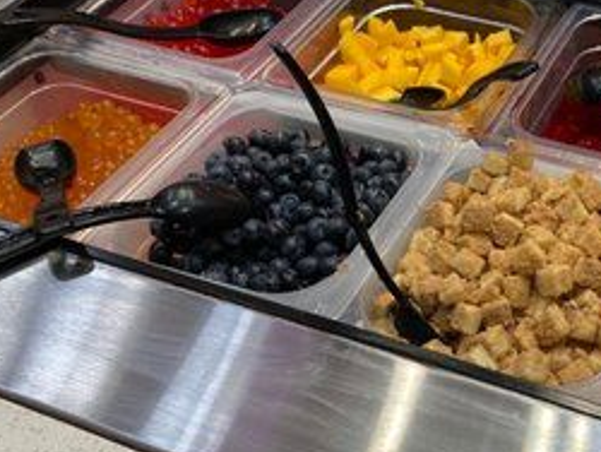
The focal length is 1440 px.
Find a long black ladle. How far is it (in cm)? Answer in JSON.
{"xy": [352, 207], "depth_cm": 66.5}
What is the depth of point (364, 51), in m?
0.884
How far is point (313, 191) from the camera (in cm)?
75.4
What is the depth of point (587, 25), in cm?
86.5
